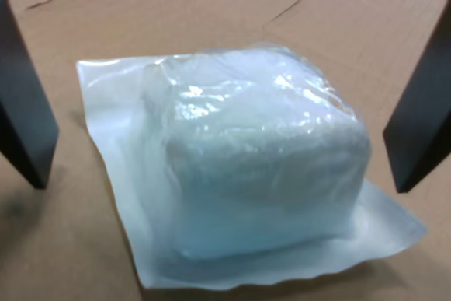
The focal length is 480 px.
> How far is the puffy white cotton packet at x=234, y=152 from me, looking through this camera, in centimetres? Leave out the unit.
9.9
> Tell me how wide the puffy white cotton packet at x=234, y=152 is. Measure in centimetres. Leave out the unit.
6.5
